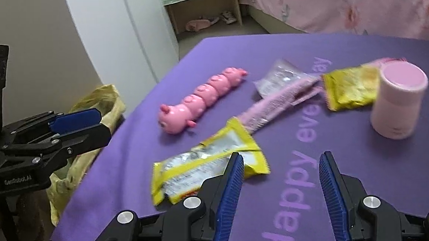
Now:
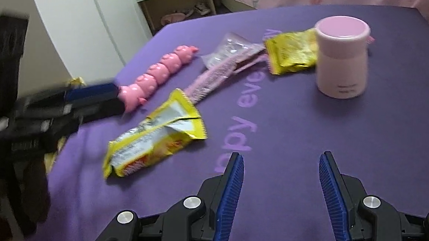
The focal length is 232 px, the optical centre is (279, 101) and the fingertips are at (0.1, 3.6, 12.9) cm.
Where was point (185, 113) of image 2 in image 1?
[243, 142]
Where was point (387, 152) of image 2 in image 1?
out of view
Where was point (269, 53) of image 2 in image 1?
[326, 88]
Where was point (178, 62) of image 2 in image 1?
[227, 85]
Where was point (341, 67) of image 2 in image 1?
[399, 111]
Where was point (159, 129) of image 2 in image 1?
[219, 160]
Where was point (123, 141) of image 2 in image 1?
[176, 169]
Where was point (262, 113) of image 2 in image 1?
[322, 149]
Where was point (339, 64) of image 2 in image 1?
[397, 109]
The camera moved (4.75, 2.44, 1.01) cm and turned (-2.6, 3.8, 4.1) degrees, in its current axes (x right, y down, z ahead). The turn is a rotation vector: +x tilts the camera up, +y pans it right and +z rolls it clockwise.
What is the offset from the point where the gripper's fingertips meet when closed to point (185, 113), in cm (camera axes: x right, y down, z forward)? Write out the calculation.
In image 1: (243, 142)
Lens distortion: too large to triangulate
Depth: about 22.6 cm
Right of the camera: about -9.7 cm
Down from the camera: about 1.1 cm
From the fingertips = (right, down, depth) - fingertips = (-9.7, 1.1, 22.6) - (0.1, 3.6, 12.9) = (-9.8, -2.5, 9.7) cm
Would closing now pinch that exact spot? no
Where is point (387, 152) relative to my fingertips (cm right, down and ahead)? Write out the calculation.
In image 1: out of view, so can't triangulate
Depth: about 17.0 cm
Right of the camera: about 8.7 cm
Down from the camera: about 4.1 cm
From the fingertips = (right, down, depth) - fingertips = (8.7, 4.1, 17.0) - (0.1, 3.6, 12.9) = (8.6, 0.5, 4.1) cm
Would closing now pinch that exact spot? no
